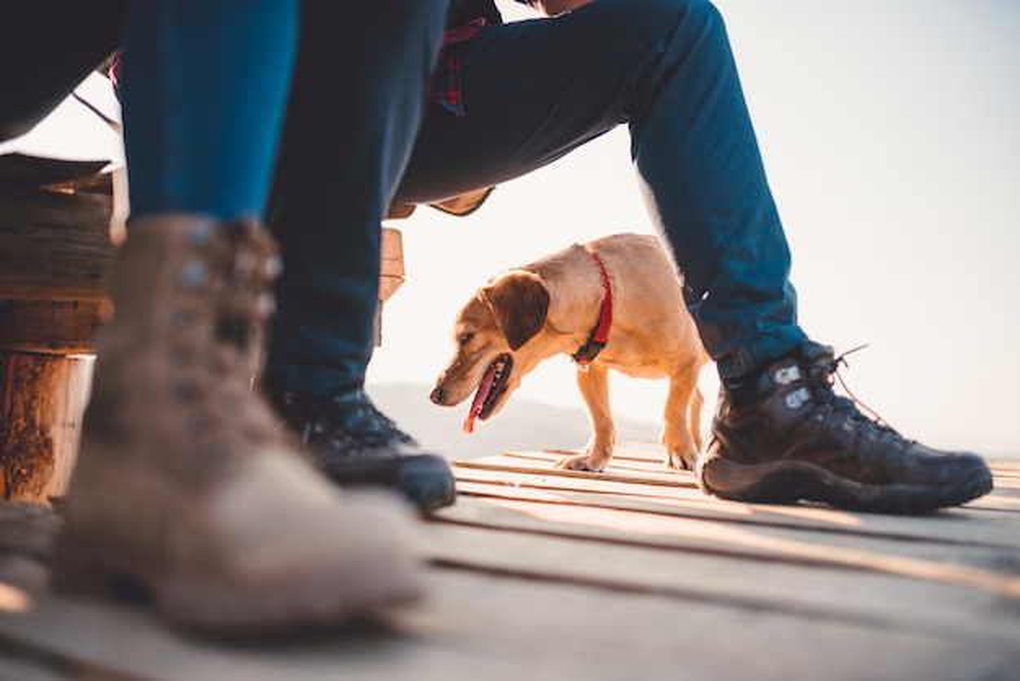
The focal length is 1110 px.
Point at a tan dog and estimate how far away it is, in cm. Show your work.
Pixel: (580, 320)
Edge pixels: (453, 333), (701, 346)
Apparent size = √((701 - 453)² + (346 - 333)²) = 248 px
Real size ≈ 37.0 cm
Depth = focal length × real size / apparent size = 1110 × 37.0 / 248 = 165.6 cm
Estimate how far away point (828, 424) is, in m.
0.995
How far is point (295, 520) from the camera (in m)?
0.700
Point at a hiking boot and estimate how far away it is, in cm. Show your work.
Pixel: (212, 456)
Edge pixels: (131, 225), (277, 629)
Apparent size = √((277 - 131)² + (629 - 225)²) = 430 px
Real size ≈ 27.8 cm
Depth = focal length × real size / apparent size = 1110 × 27.8 / 430 = 71.8 cm
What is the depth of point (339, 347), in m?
0.952
